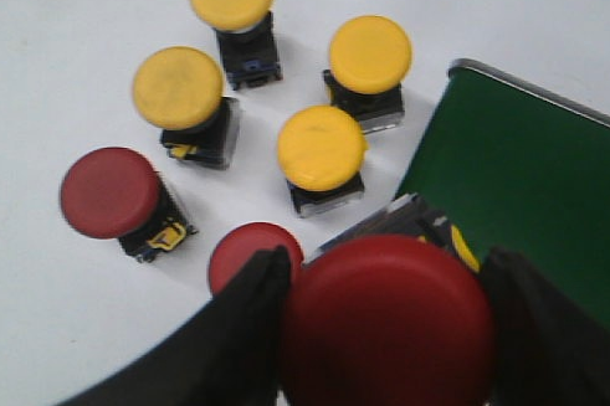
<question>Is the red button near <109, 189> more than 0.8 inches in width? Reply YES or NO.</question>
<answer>YES.</answer>
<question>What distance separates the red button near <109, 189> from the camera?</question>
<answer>Approximately 9.8 inches.</answer>
